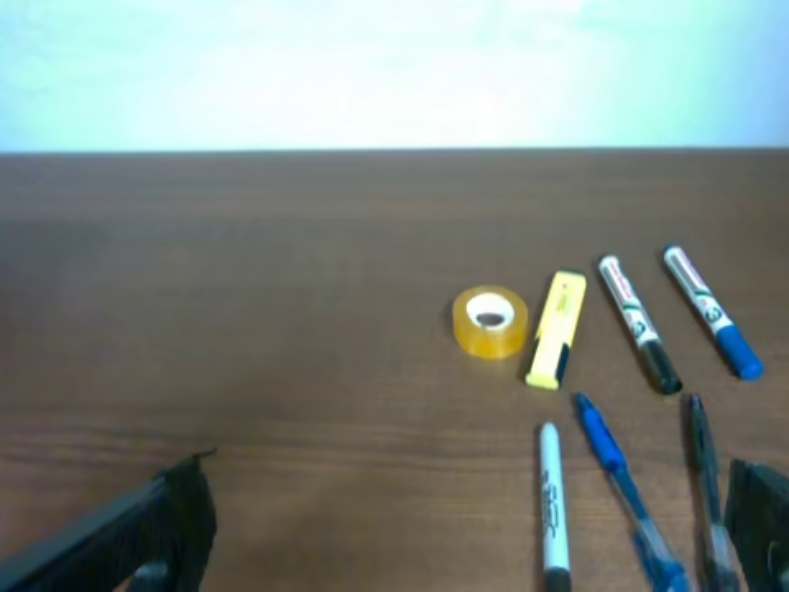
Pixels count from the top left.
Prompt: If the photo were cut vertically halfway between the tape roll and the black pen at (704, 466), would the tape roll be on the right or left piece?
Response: left

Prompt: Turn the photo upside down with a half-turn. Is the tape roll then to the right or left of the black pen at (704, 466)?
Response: right

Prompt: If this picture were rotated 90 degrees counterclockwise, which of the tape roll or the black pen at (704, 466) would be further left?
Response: the tape roll

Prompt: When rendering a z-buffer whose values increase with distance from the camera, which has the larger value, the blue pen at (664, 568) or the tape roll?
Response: the tape roll

